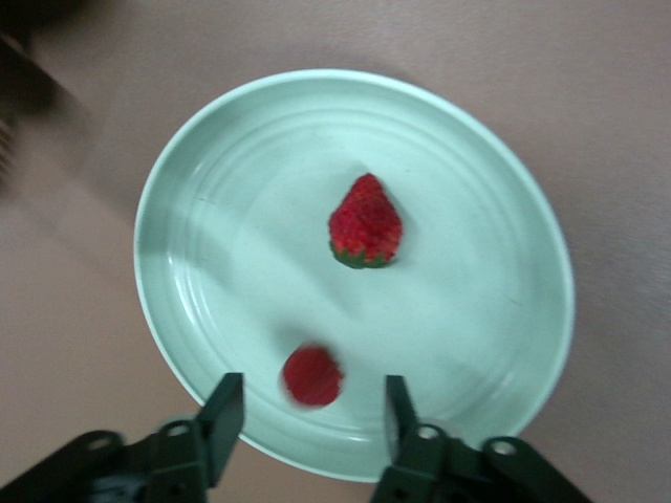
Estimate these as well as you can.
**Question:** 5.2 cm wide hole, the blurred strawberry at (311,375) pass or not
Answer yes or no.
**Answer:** Yes.

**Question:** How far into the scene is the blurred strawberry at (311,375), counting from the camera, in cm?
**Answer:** 21.2

